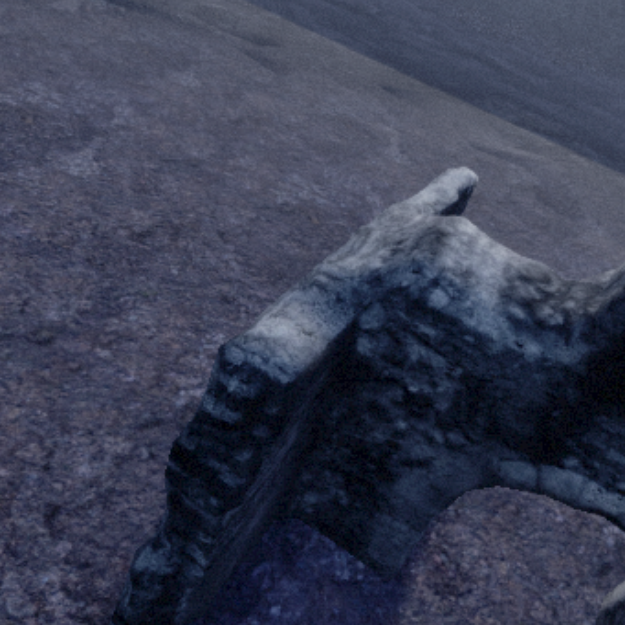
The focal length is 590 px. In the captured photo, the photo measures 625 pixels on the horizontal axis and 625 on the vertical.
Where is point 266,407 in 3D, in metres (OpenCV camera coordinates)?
(-0.18, 0.38, 2.30)

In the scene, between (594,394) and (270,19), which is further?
(270,19)

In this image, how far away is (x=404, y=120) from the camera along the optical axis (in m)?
10.4

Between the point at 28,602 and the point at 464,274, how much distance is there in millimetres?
2677

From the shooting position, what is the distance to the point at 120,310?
4.70 m

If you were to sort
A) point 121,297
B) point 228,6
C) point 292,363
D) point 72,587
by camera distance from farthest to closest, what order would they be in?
point 228,6 → point 121,297 → point 72,587 → point 292,363

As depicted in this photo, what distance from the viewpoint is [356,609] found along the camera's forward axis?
334 centimetres

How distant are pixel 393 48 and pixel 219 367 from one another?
13.8 m

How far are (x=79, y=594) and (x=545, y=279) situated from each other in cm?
284

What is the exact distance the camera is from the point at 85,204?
569cm

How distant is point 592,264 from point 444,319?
6.40m

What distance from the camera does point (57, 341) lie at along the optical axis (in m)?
4.27

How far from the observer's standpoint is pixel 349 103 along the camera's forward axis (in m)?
10.2

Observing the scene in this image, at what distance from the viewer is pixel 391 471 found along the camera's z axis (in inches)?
125

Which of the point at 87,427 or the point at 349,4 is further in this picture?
the point at 349,4

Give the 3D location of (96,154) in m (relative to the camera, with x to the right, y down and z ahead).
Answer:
(-2.33, -1.69, 6.46)

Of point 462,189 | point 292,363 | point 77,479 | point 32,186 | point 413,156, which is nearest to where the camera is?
point 292,363

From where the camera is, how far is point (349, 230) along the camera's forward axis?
679cm

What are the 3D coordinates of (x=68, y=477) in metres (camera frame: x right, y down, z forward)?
(-1.45, 0.99, 3.49)

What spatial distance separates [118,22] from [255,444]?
31.8 ft

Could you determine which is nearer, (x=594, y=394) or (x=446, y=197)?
(x=594, y=394)

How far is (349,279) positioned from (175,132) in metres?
5.49

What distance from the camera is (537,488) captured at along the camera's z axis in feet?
8.99
